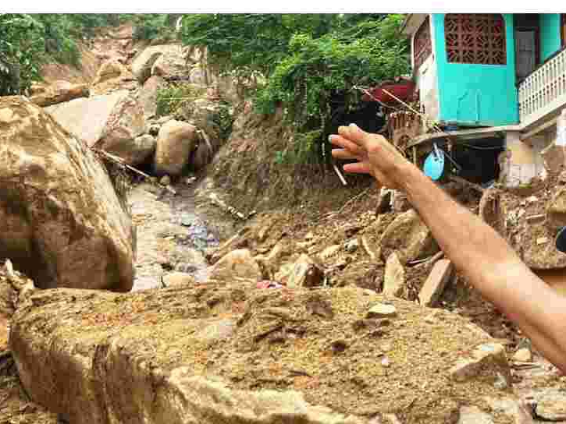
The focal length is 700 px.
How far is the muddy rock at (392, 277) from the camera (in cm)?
589.8
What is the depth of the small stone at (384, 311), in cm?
197.5
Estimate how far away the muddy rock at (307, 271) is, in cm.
477.7
